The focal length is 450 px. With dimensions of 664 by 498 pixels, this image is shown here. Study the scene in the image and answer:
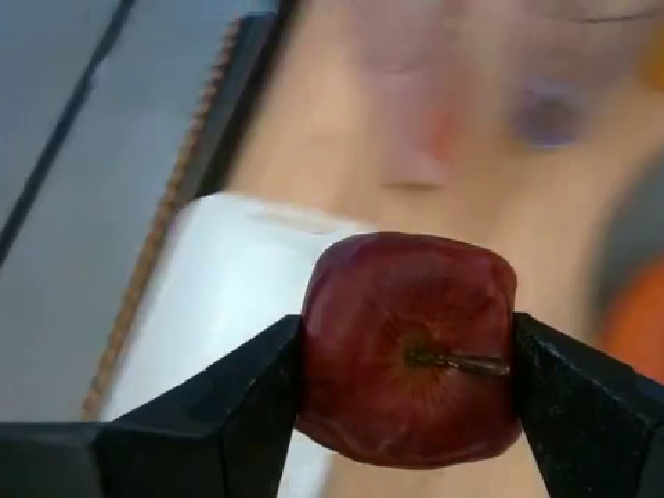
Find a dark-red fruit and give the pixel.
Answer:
[410, 347]

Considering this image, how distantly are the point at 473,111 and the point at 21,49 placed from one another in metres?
1.959

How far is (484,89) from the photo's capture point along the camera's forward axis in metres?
0.375

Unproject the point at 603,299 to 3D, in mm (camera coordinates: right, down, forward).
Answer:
(193, 36, 305)

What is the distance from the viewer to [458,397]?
0.090 metres

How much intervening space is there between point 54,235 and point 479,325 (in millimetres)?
1641

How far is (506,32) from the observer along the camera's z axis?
1.264 ft

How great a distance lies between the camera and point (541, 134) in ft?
1.155

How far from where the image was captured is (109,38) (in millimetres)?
1652

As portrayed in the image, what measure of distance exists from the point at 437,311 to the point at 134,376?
0.870ft

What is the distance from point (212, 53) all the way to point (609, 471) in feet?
5.526

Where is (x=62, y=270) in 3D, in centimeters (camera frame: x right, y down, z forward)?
(-82.3, 6.6, 141.7)

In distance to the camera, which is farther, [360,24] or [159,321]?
[360,24]

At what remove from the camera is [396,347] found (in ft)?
0.299

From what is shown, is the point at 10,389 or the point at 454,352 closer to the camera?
the point at 454,352

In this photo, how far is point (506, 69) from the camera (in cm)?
37.5

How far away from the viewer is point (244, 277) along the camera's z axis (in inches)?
12.60
